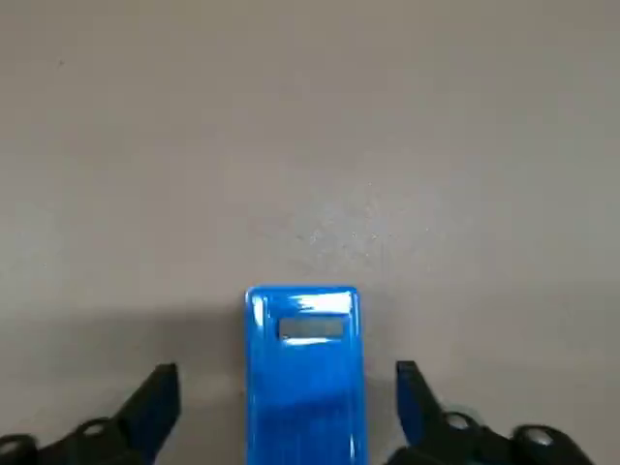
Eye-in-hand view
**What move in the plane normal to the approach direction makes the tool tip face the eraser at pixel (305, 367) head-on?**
Right 0.006 meters, down 0.004 meters

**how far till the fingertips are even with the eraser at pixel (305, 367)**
0.006 meters

